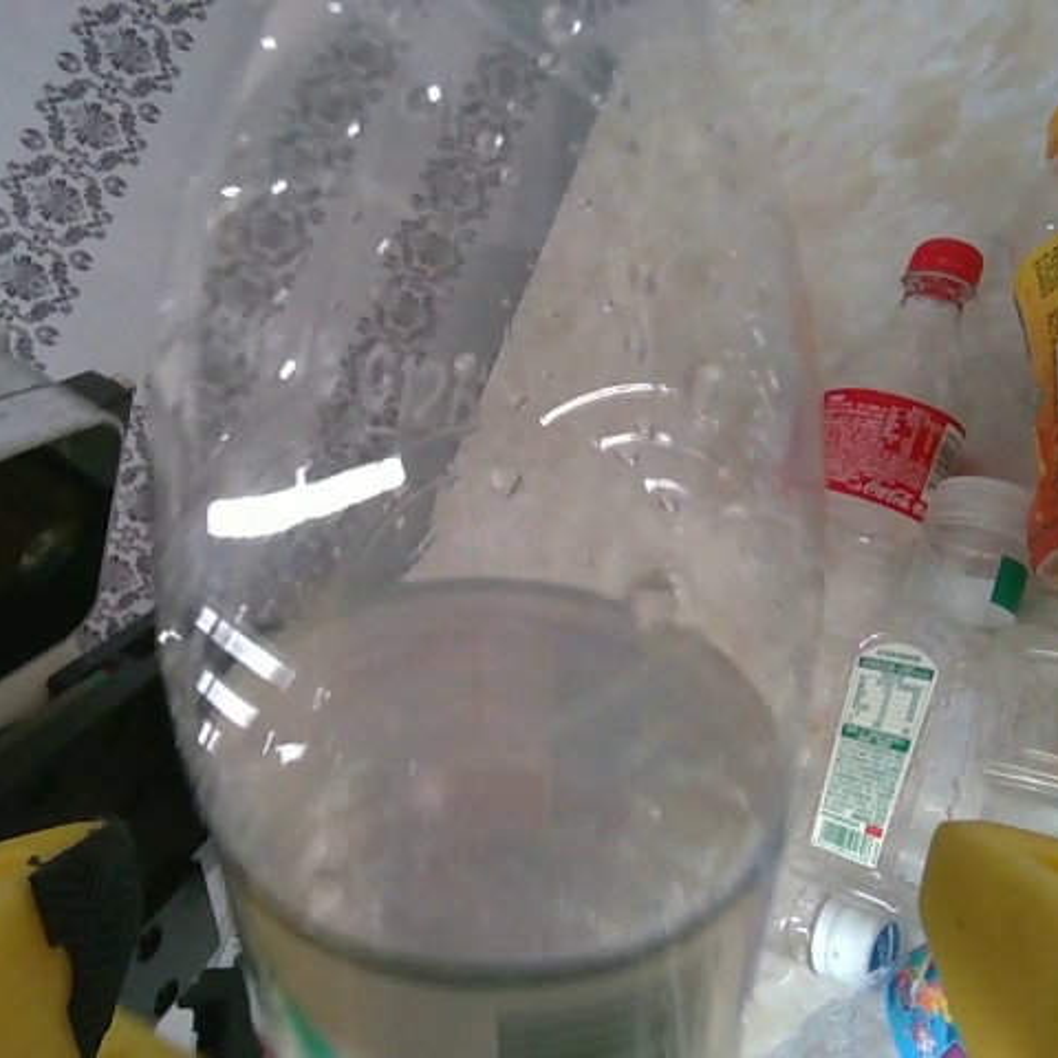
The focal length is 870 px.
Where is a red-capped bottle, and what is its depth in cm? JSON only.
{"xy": [893, 397], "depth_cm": 34.9}
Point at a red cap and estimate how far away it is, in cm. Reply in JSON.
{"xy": [953, 258], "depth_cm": 36.9}
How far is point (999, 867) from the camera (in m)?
0.080
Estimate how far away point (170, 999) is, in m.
0.172
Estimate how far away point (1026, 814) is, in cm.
31.1
